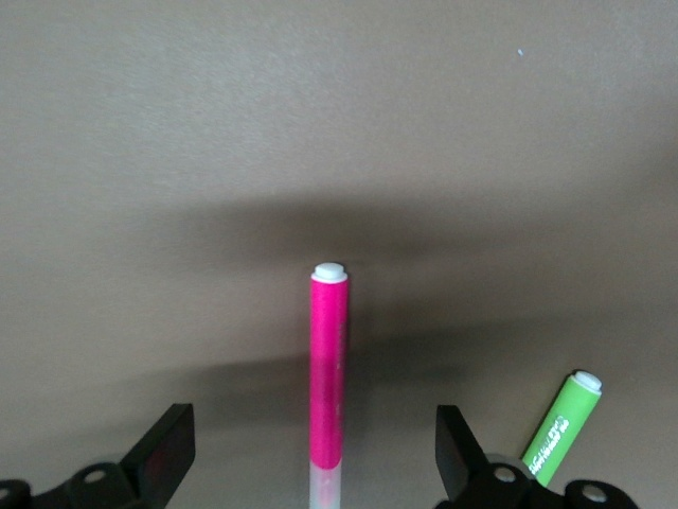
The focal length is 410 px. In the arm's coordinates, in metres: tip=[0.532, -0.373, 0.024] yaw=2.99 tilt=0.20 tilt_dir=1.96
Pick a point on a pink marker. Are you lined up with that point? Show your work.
Pink marker: at (328, 280)
Going straight down, the gripper lands at: (314, 391)
Gap right in the image ≈ 0.007 m
Gap up in the image ≈ 0.052 m
Image right, in the arm's axes = (cos(yaw), sin(yaw)) = (cos(2.99), sin(2.99)) = (-0.989, 0.151)
Image up, in the arm's axes = (-sin(yaw), cos(yaw)) = (-0.151, -0.989)
Move = gap right · image right + gap up · image up = 0.007 · (-0.989, 0.151) + 0.052 · (-0.151, -0.989) = (-0.015, -0.050) m
New position = tip + move = (0.532, -0.373) + (-0.015, -0.050) = (0.517, -0.423) m
Distance to move = √((-0.015)² + (-0.050)²) = 0.052 m
Lined up (within 0.02 m)? 0.052 ≥ 0.02, so no
